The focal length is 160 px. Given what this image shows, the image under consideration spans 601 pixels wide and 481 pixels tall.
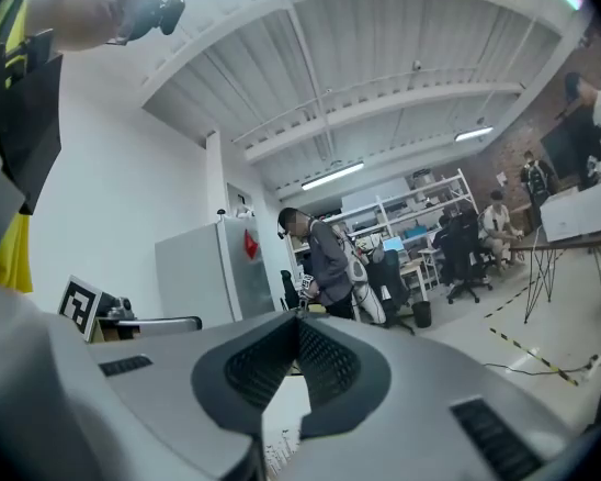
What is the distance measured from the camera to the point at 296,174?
3339 millimetres

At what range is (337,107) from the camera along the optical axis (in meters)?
1.78

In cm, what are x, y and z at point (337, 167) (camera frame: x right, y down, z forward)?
(83.1, -161.8, 344.7)

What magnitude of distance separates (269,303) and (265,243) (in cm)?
130.5

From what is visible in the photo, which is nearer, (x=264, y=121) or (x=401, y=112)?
(x=264, y=121)

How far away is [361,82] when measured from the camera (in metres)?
1.41

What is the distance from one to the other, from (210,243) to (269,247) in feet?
5.28

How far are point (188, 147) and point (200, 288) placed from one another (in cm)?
157.3

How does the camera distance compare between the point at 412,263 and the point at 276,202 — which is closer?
the point at 412,263

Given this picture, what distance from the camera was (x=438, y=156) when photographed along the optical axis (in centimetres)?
314.6

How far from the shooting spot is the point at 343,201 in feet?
15.14

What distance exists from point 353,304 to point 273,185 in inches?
120.15

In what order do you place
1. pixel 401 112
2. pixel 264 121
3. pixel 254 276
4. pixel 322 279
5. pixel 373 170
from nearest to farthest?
pixel 254 276, pixel 322 279, pixel 264 121, pixel 401 112, pixel 373 170

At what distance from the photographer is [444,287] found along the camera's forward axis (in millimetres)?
2385

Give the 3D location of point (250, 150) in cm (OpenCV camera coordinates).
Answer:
(-73.5, -131.3, 217.5)

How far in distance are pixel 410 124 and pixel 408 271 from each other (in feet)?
8.66

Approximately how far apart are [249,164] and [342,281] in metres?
2.10

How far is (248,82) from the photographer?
1.20m

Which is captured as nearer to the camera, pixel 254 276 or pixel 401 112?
pixel 254 276

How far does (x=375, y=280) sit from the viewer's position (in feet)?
5.90

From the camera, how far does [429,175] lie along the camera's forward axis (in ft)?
9.02

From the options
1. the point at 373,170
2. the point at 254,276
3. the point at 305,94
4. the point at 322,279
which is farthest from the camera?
the point at 373,170

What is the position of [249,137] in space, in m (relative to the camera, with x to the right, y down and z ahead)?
(-0.709, -1.425, 1.998)
